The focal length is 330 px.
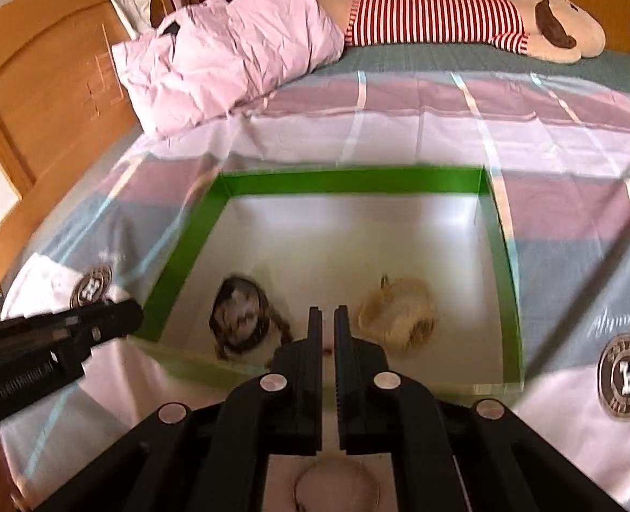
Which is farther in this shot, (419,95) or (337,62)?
(337,62)

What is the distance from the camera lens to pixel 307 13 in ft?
2.141

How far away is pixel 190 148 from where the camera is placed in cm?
57.6

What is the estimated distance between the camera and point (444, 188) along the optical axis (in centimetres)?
30.1

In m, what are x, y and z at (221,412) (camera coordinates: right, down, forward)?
(-0.022, 0.037, 0.069)

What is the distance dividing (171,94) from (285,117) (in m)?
0.271

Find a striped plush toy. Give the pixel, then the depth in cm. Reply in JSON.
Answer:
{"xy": [443, 16], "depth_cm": 72.1}

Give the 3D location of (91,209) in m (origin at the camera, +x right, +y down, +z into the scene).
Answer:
(-0.408, -0.077, 0.504)

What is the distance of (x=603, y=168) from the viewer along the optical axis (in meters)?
0.328

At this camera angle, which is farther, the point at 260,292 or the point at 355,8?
the point at 355,8

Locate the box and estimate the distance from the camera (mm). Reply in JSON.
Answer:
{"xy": [351, 179], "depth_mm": 318}

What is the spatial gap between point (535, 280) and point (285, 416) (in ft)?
0.939

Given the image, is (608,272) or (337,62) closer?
(608,272)

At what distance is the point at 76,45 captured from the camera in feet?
1.542

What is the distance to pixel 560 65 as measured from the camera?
589mm

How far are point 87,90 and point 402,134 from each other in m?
0.672

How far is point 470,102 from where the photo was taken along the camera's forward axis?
49.9cm

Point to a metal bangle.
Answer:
[299, 493]

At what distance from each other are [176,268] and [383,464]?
0.239m

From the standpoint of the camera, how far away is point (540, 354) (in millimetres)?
219

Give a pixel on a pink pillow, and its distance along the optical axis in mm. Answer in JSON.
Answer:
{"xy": [227, 48], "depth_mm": 589}
